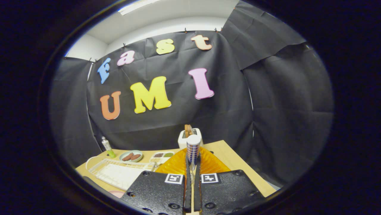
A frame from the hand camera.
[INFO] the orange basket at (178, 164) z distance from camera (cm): 9.2
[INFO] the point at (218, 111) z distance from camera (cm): 79.7
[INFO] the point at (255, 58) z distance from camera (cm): 51.7
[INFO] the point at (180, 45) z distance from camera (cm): 78.7
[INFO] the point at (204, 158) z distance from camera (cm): 10.4
